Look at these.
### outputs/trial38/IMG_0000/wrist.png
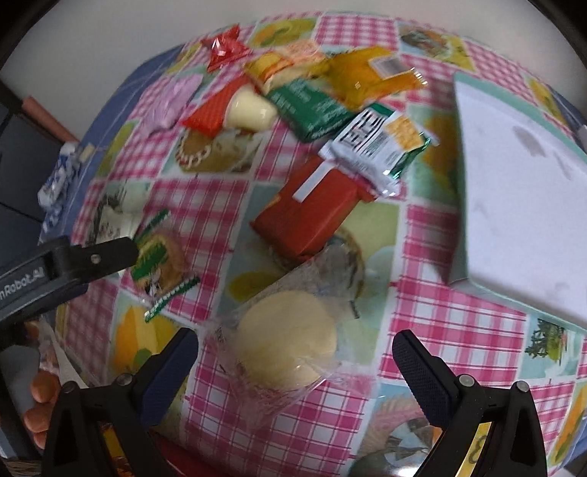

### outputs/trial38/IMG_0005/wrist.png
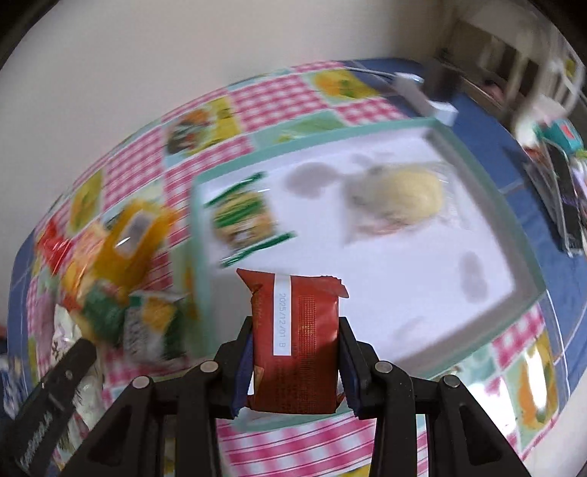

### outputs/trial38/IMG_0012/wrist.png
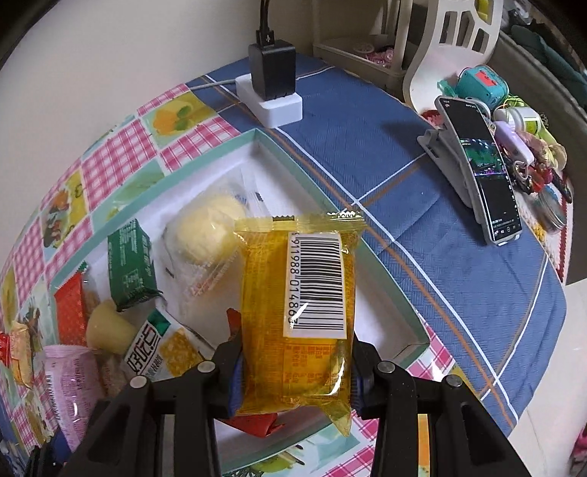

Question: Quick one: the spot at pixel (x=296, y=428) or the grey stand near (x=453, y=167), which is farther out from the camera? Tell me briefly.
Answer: That's the grey stand near (x=453, y=167).

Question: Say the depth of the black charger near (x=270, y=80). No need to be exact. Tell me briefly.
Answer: It's 209 millimeters away.

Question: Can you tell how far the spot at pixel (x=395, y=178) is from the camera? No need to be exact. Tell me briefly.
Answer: Looks like 214 millimeters.

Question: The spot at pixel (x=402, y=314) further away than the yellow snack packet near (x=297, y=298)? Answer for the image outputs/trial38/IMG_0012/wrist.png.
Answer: Yes

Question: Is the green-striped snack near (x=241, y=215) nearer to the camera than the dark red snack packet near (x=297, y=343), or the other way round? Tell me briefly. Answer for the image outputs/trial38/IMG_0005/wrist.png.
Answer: The dark red snack packet is nearer the lens.

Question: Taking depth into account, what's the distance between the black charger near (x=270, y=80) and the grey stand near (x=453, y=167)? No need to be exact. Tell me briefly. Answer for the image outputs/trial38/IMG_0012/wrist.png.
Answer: The distance is about 220 millimeters.

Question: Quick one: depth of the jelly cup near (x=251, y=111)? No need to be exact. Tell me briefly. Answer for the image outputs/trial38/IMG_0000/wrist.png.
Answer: I'd estimate 186 millimeters.

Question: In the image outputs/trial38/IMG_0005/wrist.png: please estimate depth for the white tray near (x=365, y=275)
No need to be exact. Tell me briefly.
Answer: It's 180 millimeters away.

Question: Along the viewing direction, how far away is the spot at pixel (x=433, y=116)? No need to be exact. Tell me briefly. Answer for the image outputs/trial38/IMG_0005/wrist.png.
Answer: I'd say 257 millimeters.

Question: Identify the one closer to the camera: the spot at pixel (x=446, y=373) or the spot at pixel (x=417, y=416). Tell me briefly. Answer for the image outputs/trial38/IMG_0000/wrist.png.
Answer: The closer one is the spot at pixel (x=446, y=373).

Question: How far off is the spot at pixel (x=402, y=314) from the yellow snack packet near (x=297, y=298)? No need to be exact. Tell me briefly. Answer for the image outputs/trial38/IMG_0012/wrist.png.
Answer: ~94 millimeters

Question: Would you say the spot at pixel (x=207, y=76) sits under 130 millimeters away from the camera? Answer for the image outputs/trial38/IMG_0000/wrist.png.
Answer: No

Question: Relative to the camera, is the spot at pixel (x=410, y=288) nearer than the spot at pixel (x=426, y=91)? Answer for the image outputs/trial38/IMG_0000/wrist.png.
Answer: Yes

